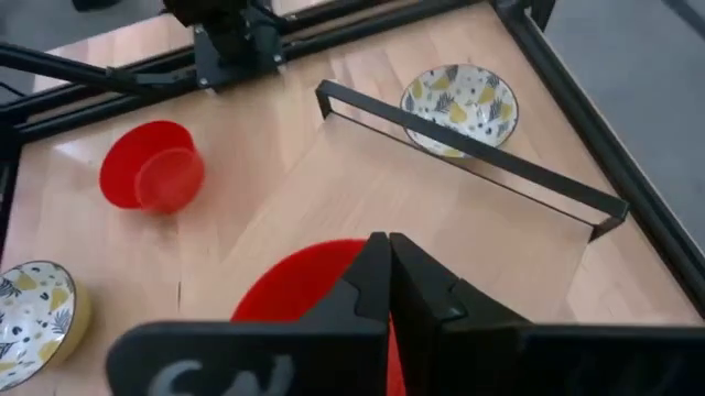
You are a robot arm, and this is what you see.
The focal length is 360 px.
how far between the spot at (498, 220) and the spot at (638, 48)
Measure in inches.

68.2 inches

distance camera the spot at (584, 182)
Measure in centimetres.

38.4 centimetres

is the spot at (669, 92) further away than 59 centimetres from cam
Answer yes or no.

yes

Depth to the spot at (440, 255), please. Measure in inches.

9.1 inches

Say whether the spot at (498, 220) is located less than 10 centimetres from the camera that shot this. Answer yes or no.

no

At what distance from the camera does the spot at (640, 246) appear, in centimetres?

34.6 centimetres

